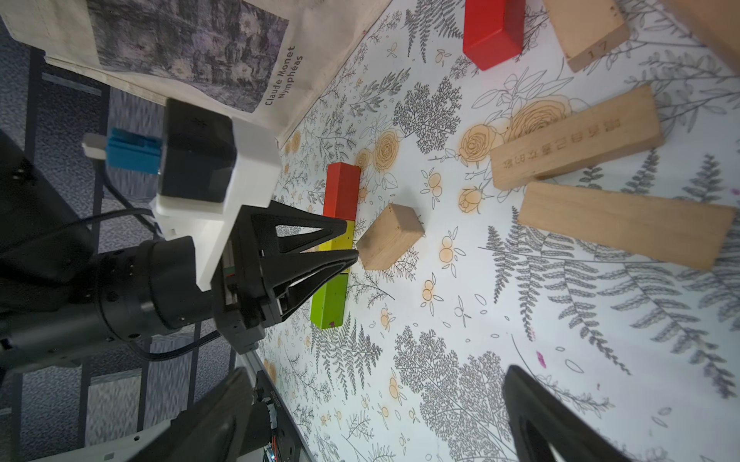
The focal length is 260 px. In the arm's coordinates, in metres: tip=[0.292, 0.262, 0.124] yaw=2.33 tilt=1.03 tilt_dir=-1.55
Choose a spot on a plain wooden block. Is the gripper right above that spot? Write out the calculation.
Plain wooden block: at (671, 230)
Where the gripper would land: (513, 336)
Gap right in the picture ~ 0.074 m
Gap up in the picture ~ 0.055 m
Picture right, in the arm's axes = (cos(yaw), sin(yaw)) = (cos(2.33), sin(2.33)) = (-0.688, 0.725)
Picture up, in the arm's axes = (-sin(yaw), cos(yaw)) = (-0.725, -0.688)
Move = gap right * picture right + gap up * picture up = 0.074 * (-0.688, 0.725) + 0.055 * (-0.725, -0.688) = (-0.091, 0.016) m
New position = tip + move = (0.292, 0.262) + (-0.091, 0.016) = (0.201, 0.278) m
Length of the move = sqrt((-0.091)**2 + 0.016**2) = 0.092 m
Lined up (within 0.02 m)? 0.092 >= 0.02, so no
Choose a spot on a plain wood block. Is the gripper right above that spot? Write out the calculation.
Plain wood block: at (394, 231)
Where the gripper would land: (513, 336)
Gap right in the picture ~ -0.077 m
Gap up in the picture ~ 0.070 m
Picture right, in the arm's axes = (cos(yaw), sin(yaw)) = (cos(2.33), sin(2.33)) = (-0.688, 0.725)
Picture up, in the arm's axes = (-sin(yaw), cos(yaw)) = (-0.725, -0.688)
Move = gap right * picture right + gap up * picture up = -0.077 * (-0.688, 0.725) + 0.070 * (-0.725, -0.688) = (0.002, -0.104) m
New position = tip + move = (0.292, 0.262) + (0.002, -0.104) = (0.294, 0.158) m
Length of the move = sqrt(0.002**2 + (-0.104)**2) = 0.104 m
Lined up (within 0.02 m)? 0.104 >= 0.02, so no
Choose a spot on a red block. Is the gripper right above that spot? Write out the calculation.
Red block: at (494, 18)
Where the gripper would land: (513, 336)
Gap right in the picture ~ 0.016 m, ignoring height (the point only appears left of the landing spot because of the viewpoint)
Gap up in the picture ~ 0.186 m
Picture right, in the arm's axes = (cos(yaw), sin(yaw)) = (cos(2.33), sin(2.33)) = (-0.688, 0.725)
Picture up, in the arm's axes = (-sin(yaw), cos(yaw)) = (-0.725, -0.688)
Move = gap right * picture right + gap up * picture up = 0.016 * (-0.688, 0.725) + 0.186 * (-0.725, -0.688) = (-0.146, -0.116) m
New position = tip + move = (0.292, 0.262) + (-0.146, -0.116) = (0.146, 0.146) m
Length of the move = sqrt((-0.146)**2 + (-0.116)**2) = 0.186 m
Lined up (within 0.02 m)? 0.186 >= 0.02, so no
